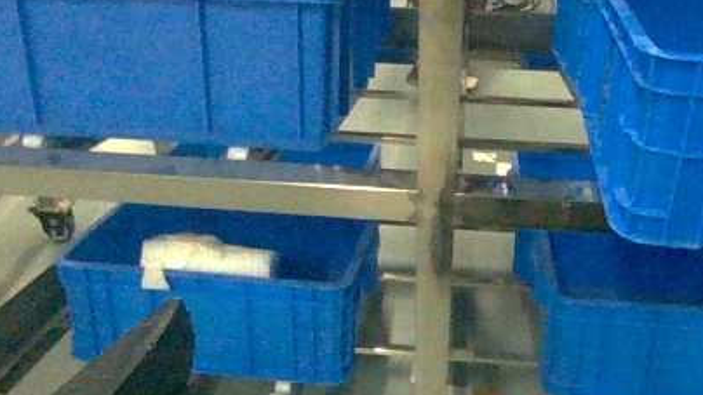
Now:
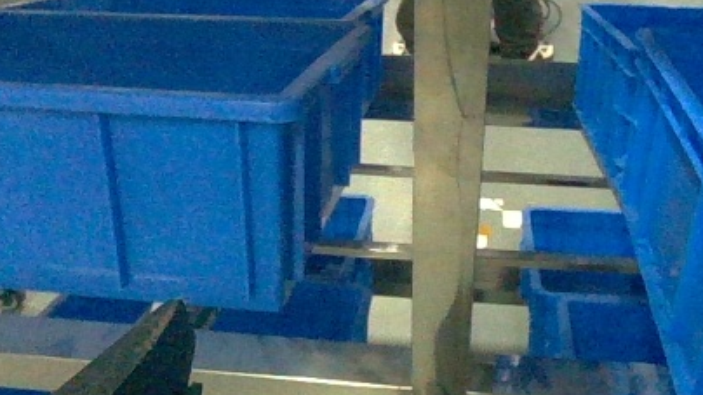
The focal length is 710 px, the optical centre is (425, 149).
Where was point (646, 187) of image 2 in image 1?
[591, 75]
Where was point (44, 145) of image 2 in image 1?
[156, 23]
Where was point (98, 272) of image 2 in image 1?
[191, 120]
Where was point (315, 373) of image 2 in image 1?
[348, 184]
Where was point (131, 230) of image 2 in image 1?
[215, 88]
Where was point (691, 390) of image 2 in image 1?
[605, 174]
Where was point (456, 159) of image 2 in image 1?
[446, 10]
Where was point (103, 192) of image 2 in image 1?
[198, 57]
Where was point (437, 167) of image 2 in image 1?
[434, 16]
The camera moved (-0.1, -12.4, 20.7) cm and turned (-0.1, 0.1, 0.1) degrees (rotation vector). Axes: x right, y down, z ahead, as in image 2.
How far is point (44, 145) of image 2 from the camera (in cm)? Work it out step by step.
Match in image 1: (156, 23)
Lens distortion: small
With the camera's turn undone = (156, 23) rotated by (0.1, -0.1, -0.1) degrees = (154, 22)
Parallax in y = 22 − 145 = -123 px
Pixels from centre = 22 − 149 = -127 px
Depth = (focal length × move down − pixels from centre × move ahead) ÷ parallax = (710 × (-12.4) − (-127) × 20.7) ÷ (-123) = (-8804 − (-2628.9)) ÷ (-123) = -6175.1 ÷ (-123) = 50.2 cm
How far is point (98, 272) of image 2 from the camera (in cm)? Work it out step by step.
Match in image 1: (191, 120)
Lens distortion: small
With the camera's turn undone = (191, 120) rotated by (0.1, -0.1, -0.1) degrees = (190, 119)
Parallax in y = 119 − 272 = -153 px
Pixels from centre = 119 − 149 = -30 px
Depth = (focal length × move down − pixels from centre × move ahead) ÷ parallax = (710 × (-12.4) − (-30) × 20.7) ÷ (-153) = (-8804 − (-621)) ÷ (-153) = -8183 ÷ (-153) = 53.5 cm
